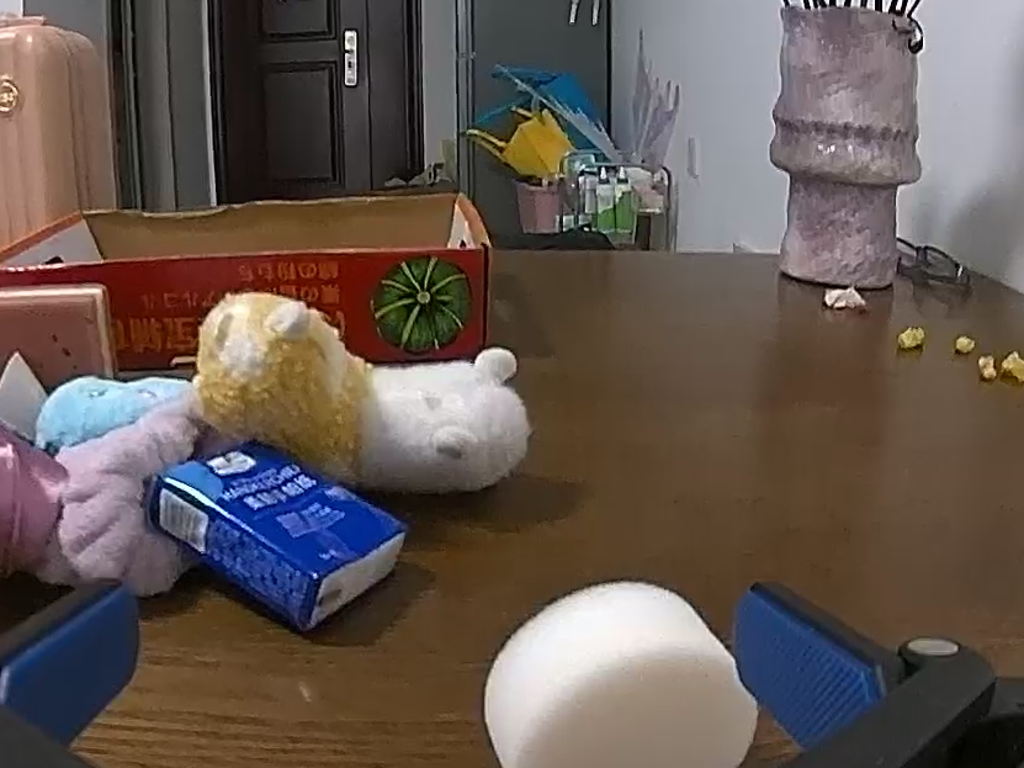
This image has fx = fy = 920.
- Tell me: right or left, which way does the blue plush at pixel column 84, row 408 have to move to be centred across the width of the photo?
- right
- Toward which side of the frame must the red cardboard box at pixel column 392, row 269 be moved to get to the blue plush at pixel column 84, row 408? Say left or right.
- left
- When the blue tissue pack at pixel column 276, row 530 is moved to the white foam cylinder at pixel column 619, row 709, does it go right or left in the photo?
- right
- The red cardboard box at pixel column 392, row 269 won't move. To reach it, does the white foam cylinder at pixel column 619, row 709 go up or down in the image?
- up
